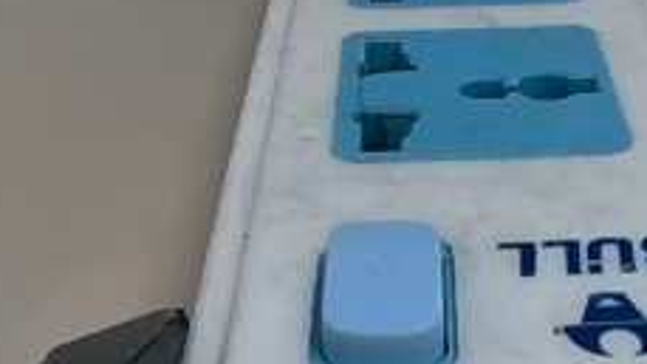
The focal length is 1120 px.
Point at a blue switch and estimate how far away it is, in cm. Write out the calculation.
Location: (382, 289)
Edges: (317, 297), (450, 297)
Size in the image = 450 - 317 = 133 px
Real size ≈ 1.1 cm
Distance from the camera = focal length * real size / size in the image = 1120 * 1.1 / 133 = 9.3 cm
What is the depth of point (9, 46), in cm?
22.3
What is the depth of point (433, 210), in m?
0.112
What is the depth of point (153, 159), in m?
0.184
